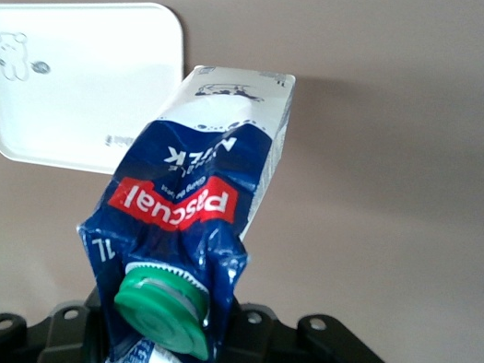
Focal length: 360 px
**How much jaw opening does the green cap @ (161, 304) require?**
around 1.1 inches

